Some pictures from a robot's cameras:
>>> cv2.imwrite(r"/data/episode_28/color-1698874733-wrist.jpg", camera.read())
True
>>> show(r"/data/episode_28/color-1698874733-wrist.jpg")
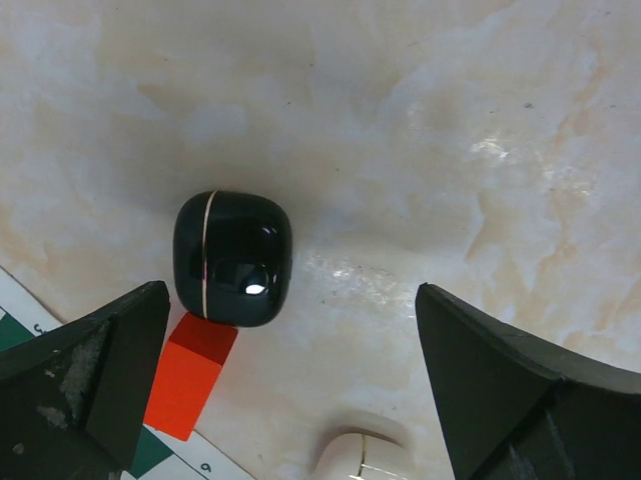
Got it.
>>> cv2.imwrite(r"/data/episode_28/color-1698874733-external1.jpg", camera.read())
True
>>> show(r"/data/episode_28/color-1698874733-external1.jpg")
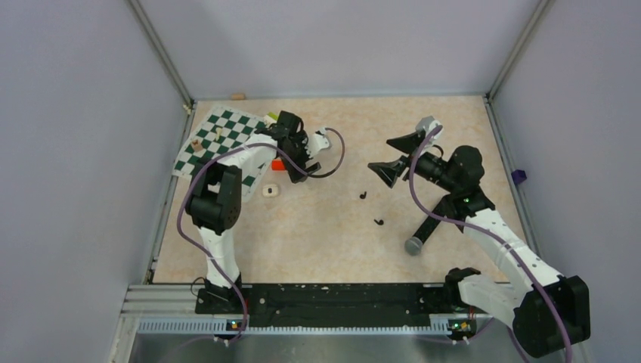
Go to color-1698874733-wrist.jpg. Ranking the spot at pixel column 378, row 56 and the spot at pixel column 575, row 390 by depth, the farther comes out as the spot at pixel column 378, row 56.
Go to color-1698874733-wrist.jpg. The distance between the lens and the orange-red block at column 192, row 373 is 172 mm.
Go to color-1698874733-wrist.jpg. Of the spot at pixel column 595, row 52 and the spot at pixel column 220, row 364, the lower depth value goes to the spot at pixel column 595, row 52.
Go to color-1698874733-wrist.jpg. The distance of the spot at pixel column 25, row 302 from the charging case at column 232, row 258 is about 120 mm.
